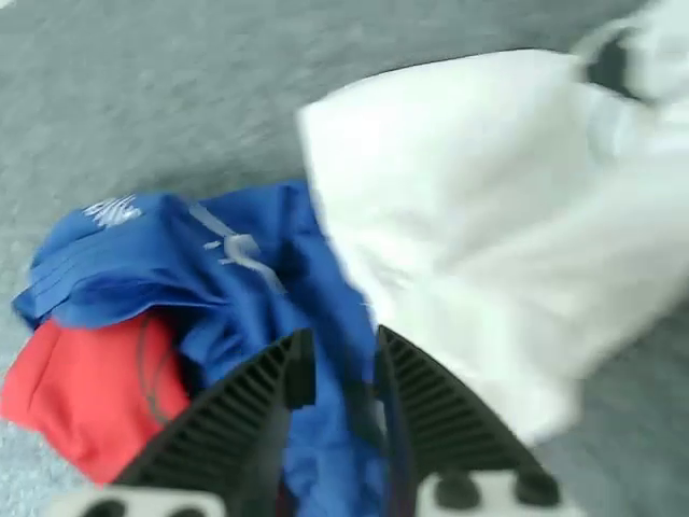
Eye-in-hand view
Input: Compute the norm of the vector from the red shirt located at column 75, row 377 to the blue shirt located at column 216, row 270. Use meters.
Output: The distance is about 0.097m.
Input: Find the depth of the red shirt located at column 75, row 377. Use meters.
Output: About 0.239m from the camera.
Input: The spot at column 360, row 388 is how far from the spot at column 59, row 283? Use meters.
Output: 0.155m
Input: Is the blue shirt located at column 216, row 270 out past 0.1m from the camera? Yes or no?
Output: Yes
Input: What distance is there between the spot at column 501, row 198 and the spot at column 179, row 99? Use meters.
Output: It comes to 0.205m.
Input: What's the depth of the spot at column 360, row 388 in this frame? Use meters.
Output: Approximately 0.246m.
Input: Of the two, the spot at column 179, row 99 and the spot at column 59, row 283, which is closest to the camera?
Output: That would be the spot at column 59, row 283.
